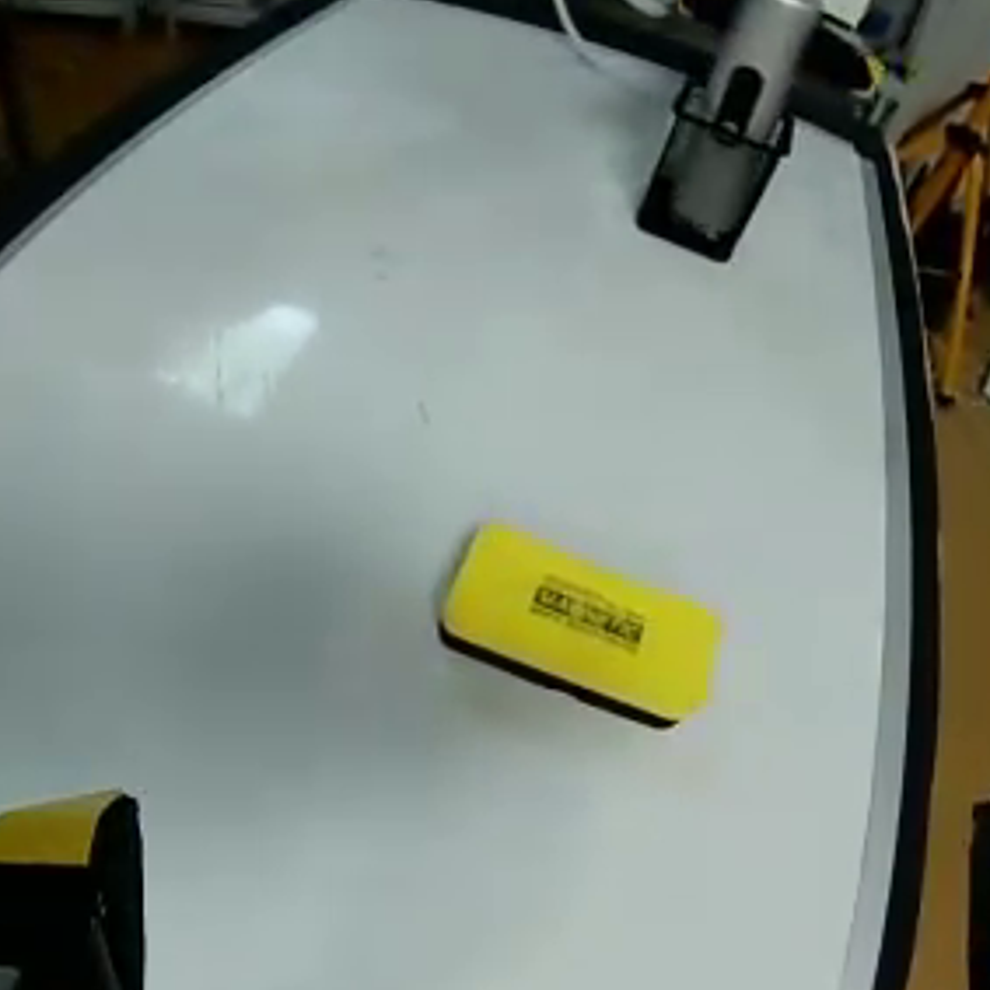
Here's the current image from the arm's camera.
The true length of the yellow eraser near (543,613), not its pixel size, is 10.9 cm.
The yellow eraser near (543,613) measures 5.3 cm across.
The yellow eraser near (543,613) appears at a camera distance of 29.2 cm.
